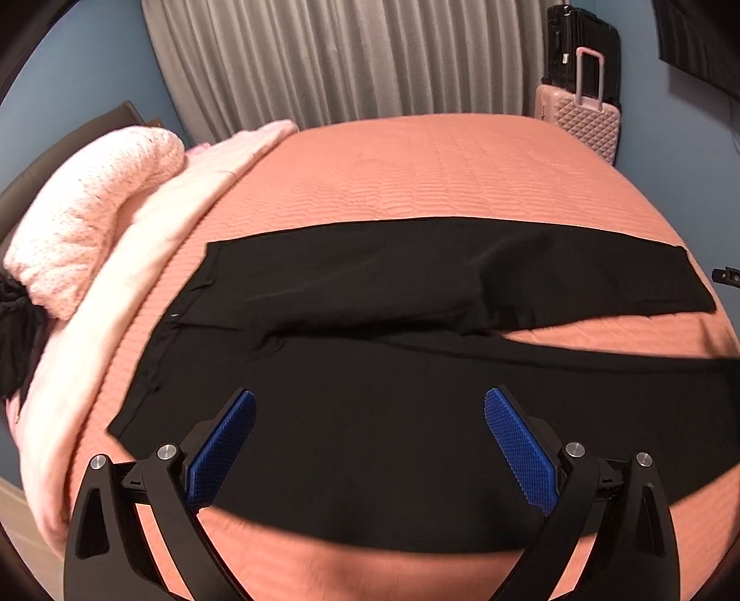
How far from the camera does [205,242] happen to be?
47.2 centimetres

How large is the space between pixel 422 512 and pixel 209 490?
16.2 centimetres

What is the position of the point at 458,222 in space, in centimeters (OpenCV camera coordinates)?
(12.0, -12.4, 37.0)

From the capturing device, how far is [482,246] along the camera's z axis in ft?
1.075

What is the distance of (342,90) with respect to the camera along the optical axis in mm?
1090

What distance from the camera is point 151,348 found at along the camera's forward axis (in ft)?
1.012

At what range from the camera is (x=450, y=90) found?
3.423 feet

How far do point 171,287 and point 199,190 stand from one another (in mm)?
319

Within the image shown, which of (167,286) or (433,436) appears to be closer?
(433,436)

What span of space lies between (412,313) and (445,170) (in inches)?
14.85

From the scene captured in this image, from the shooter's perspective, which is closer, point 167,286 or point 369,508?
point 369,508

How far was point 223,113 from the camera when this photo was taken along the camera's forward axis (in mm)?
1150

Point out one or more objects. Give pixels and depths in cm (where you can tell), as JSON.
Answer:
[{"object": "fuzzy pink pillow", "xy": [88, 222]}, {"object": "quilted salmon bed", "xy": [440, 176], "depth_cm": 48.2}]

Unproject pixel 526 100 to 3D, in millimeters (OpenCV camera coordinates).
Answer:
(754, -1031, 951)

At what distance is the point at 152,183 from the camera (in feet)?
2.093

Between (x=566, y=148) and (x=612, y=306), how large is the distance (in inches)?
23.85

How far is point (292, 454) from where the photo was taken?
0.681ft

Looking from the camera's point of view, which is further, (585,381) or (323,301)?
(323,301)
